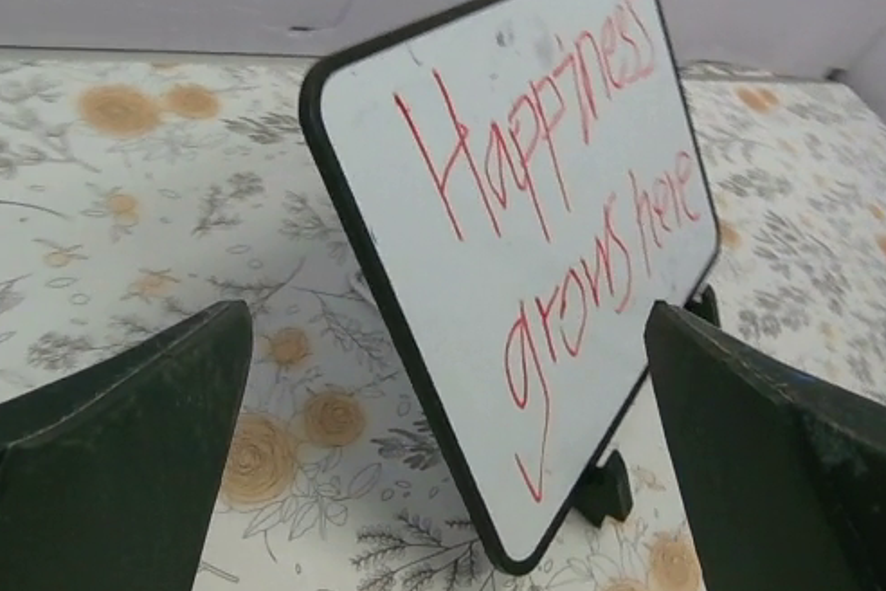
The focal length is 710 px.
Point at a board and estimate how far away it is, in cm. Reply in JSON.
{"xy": [436, 154], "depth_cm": 25.9}
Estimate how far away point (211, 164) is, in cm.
37.6
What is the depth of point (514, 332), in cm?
28.7
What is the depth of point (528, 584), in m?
0.297
